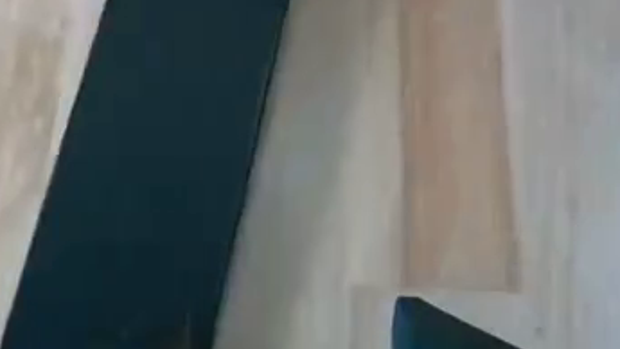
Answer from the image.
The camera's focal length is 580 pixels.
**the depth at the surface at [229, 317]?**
0.149 m

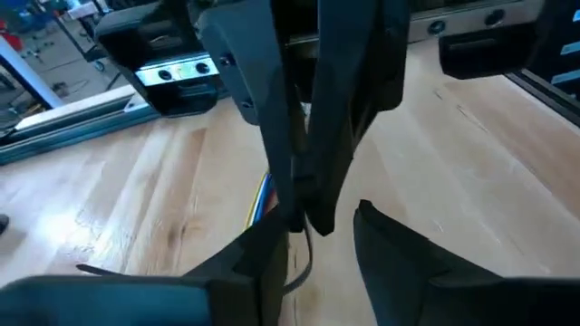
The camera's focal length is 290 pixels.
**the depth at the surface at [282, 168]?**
0.085 m

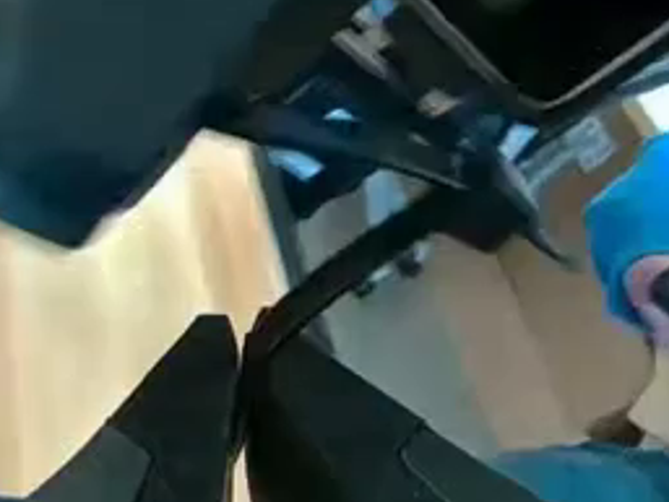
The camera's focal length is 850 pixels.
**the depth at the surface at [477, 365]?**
2.324 m

